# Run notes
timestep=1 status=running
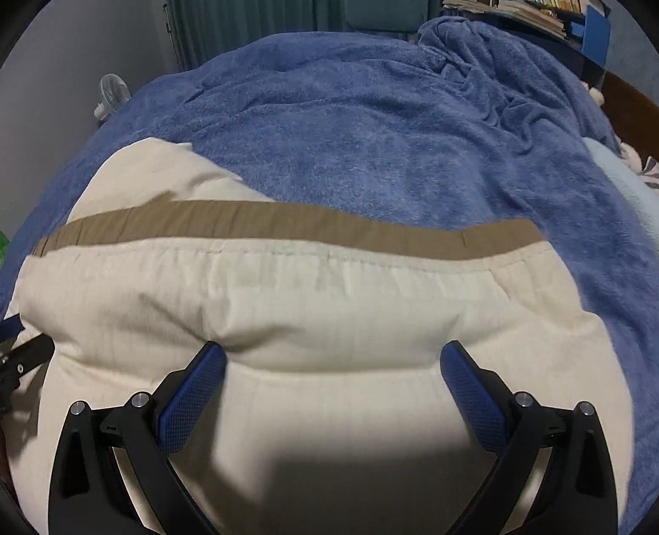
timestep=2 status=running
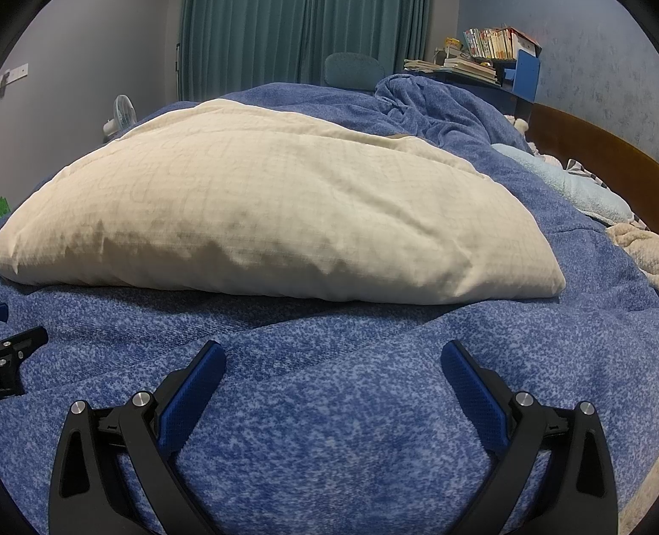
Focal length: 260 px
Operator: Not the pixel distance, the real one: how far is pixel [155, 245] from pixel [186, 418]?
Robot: ~100 millimeters.
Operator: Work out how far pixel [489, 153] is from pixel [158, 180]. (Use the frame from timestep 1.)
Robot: ~373 millimeters.
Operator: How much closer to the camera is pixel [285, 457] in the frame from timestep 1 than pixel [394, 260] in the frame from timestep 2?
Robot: 59 millimeters.
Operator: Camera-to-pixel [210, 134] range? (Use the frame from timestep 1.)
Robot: ~358 millimeters.
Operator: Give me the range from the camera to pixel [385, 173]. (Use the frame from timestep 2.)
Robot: ~166 millimeters.
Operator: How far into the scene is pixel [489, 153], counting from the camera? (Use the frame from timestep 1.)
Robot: ~285 millimeters.
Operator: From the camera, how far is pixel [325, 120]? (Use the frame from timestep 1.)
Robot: ~355 millimeters.
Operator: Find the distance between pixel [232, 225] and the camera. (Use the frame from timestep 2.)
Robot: ~132 millimeters.
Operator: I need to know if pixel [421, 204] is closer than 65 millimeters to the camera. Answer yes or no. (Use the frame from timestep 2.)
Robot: No.
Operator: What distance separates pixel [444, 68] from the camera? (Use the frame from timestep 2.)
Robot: ~982 millimeters.
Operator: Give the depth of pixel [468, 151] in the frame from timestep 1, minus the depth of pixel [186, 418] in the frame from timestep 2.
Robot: 218 millimeters.
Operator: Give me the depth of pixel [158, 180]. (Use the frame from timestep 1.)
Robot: ~142 millimeters.
